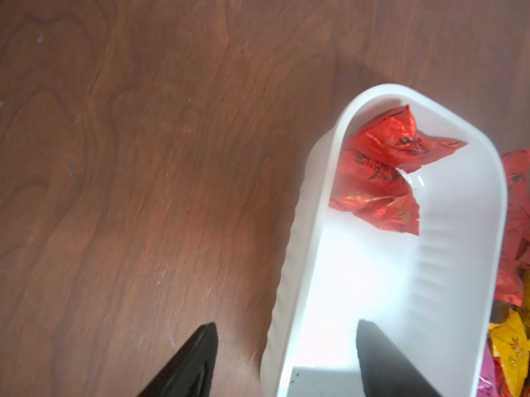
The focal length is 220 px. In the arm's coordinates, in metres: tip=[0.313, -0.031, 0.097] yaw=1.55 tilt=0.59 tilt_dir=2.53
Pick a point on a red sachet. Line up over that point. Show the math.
Red sachet: pixel (389, 139)
Spot straight below the gripper: (252, 270)
Gap right in the image: about 0.089 m
Gap up in the image: about 0.092 m
Image right, in the arm's axes = (cos(yaw), sin(yaw)) = (cos(1.55), sin(1.55)) = (0.021, 1.000)
Image up, in the arm's axes = (-sin(yaw), cos(yaw)) = (-1.000, 0.021)
Move = gap right * image right + gap up * image up = 0.089 * (0.021, 1.000) + 0.092 * (-1.000, 0.021) = (-0.090, 0.091) m
New position = tip + move = (0.313, -0.031) + (-0.090, 0.091) = (0.223, 0.060) m
Length of the move = sqrt((-0.090)^2 + 0.091^2) = 0.128 m
Lined up before the move (within 0.02 m)? 0.128 >= 0.02, so no
